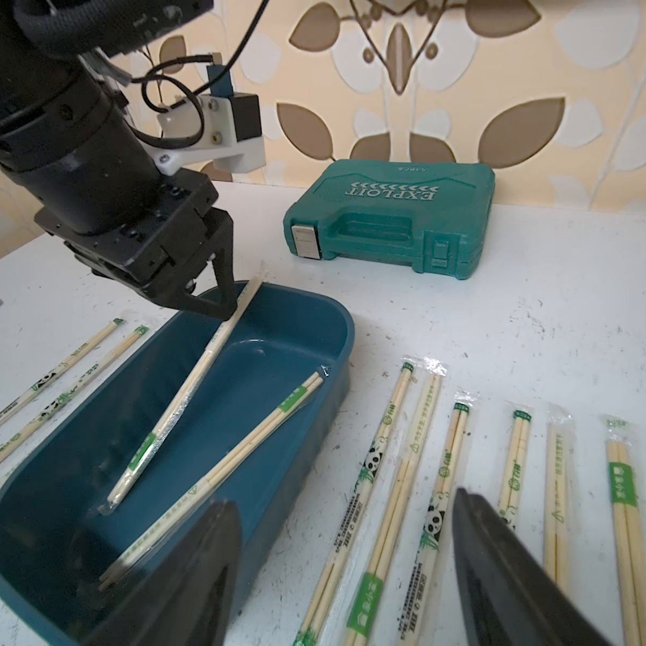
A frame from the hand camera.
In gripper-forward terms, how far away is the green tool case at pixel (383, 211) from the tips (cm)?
Around 38.3 cm forward.
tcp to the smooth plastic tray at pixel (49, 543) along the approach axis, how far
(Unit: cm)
Still 9.2 cm.
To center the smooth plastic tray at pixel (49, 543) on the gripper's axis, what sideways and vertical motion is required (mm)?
The sideways and vertical offset from the gripper's axis to the smooth plastic tray at pixel (49, 543) is 199 mm to the left and 151 mm down.
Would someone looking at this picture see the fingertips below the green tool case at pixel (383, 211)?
Yes.
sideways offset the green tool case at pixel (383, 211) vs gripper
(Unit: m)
0.050 m to the right, more or less.
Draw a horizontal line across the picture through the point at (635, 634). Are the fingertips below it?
No.
